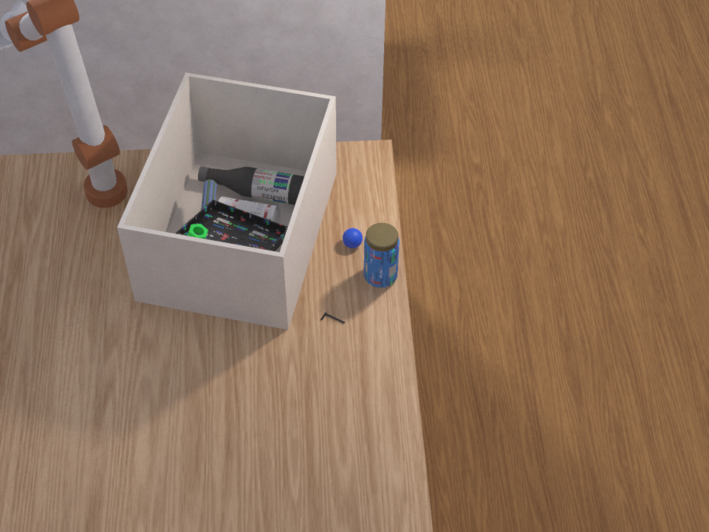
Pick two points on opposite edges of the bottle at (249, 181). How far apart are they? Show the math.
True size ~ 5.9 cm
Edge pixels: (247, 197), (252, 167)
Size in pixels = sqrt((252 - 247)**2 + (197 - 167)**2) = 30 px
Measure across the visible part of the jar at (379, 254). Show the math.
True size ~ 6.3 cm
Edge pixels: (364, 254), (398, 255)
Size in pixels = sqrt((398 - 364)**2 + (255 - 254)**2) = 34 px
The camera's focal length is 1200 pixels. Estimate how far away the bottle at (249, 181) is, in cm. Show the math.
Distance from the camera = focal length * true size / size in pixels = 1200 * 5.9 / 30 = 236.0 cm
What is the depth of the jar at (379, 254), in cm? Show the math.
Distance from the camera = focal length * true size / size in pixels = 1200 * 6.3 / 34 = 222.4 cm
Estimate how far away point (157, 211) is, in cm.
228.0
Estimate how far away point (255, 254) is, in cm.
206.6
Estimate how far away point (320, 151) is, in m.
2.229
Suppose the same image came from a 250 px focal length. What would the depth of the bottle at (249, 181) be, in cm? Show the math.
Distance from the camera = focal length * true size / size in pixels = 250 * 5.9 / 30 = 49.2 cm
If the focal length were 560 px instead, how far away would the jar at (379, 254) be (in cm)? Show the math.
Distance from the camera = focal length * true size / size in pixels = 560 * 6.3 / 34 = 103.8 cm
